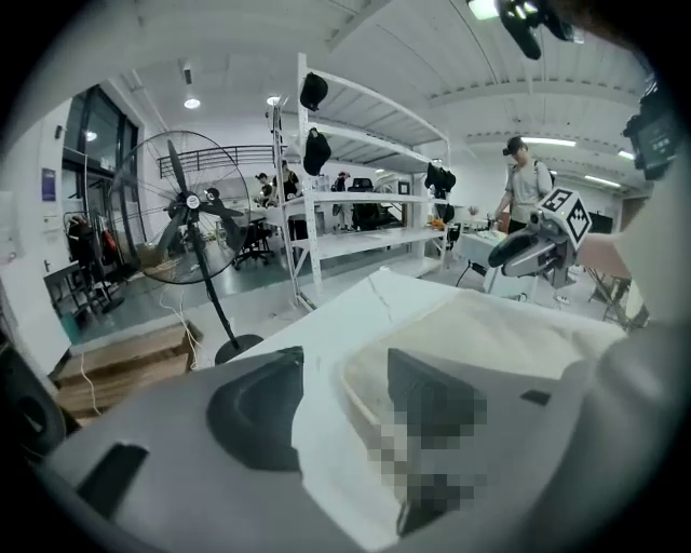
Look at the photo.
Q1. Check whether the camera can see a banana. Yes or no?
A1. no

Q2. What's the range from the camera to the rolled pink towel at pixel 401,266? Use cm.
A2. I'd need a view that shows the rolled pink towel, and this one doesn't.

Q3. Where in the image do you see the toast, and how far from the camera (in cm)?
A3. I can't find the toast in this picture.

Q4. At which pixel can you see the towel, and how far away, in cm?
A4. 487,335, 20.3 cm

